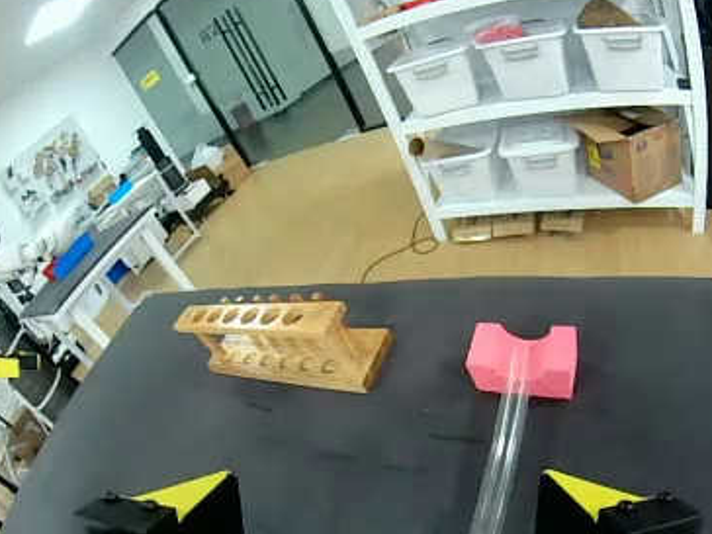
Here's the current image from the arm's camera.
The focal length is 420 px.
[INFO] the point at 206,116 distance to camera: 442.0 cm
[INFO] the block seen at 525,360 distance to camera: 28.3 cm
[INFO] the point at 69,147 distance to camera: 407.1 cm
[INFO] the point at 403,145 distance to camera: 160.6 cm
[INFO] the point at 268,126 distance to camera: 413.7 cm
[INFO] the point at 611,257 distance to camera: 133.3 cm
